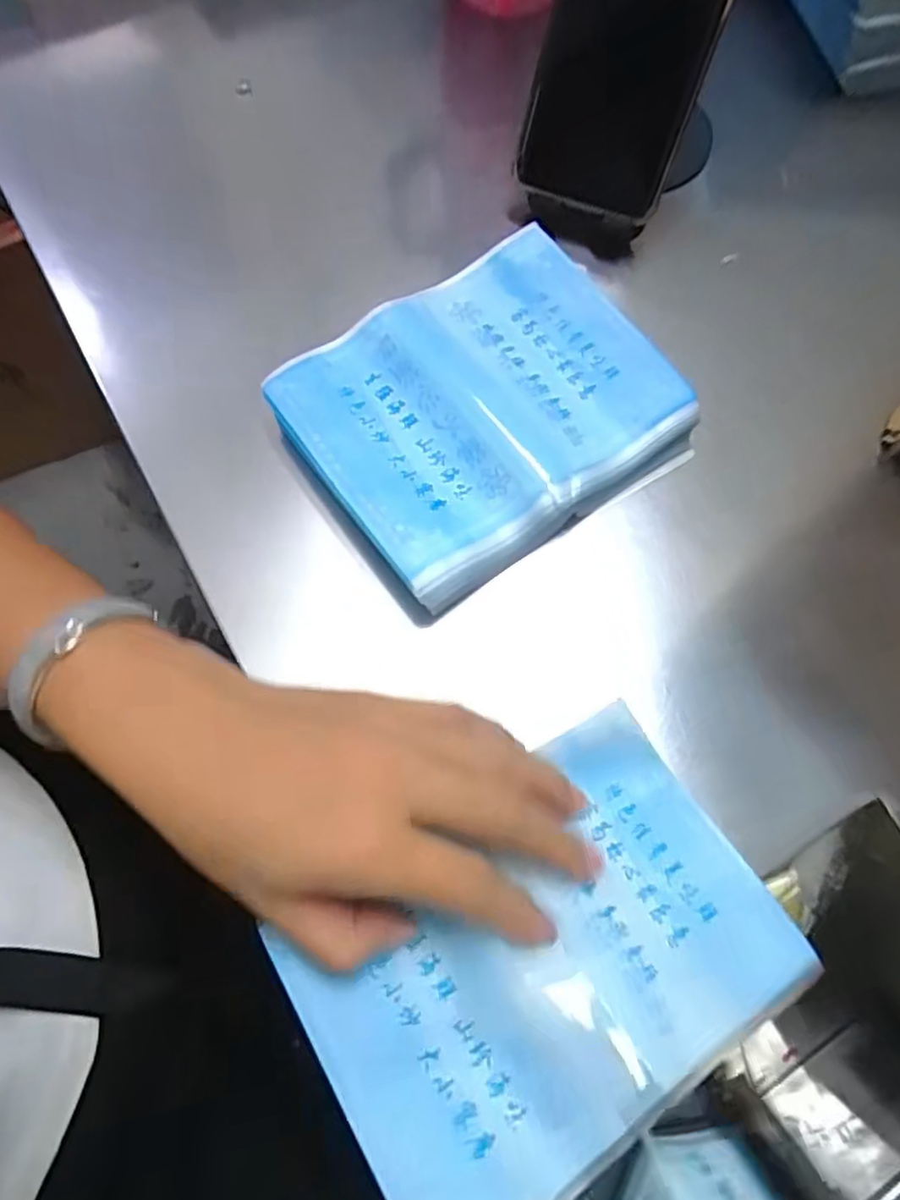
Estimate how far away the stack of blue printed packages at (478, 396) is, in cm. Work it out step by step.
Endpoints: (338, 505), (629, 321)
Physical size ~ 15.6 cm
Apparent size = sqrt((629 - 338)**2 + (505 - 321)**2) = 344 px
Focal length ~ 670 px
Distance from the camera = focal length * physical size / apparent size = 670 * 15.6 / 344 = 30.4 cm
